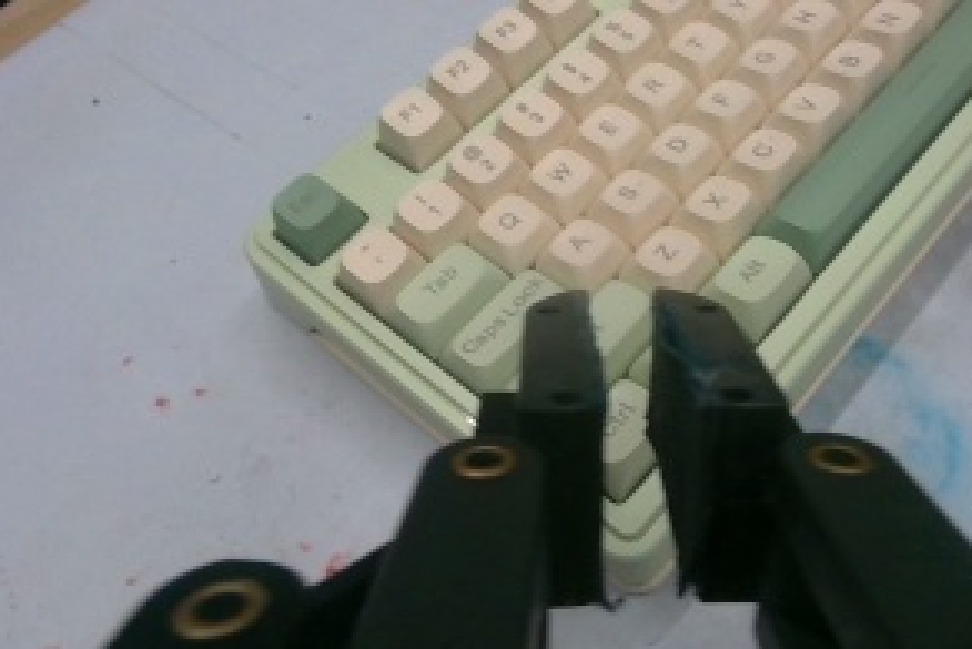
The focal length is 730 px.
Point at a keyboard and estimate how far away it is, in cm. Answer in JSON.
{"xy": [730, 151], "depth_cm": 18.3}
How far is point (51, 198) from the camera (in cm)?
26.8
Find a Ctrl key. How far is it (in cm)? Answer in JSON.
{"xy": [321, 217], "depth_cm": 18.2}
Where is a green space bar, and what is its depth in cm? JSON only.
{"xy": [823, 208], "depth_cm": 16.6}
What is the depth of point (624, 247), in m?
0.173
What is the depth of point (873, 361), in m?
0.177
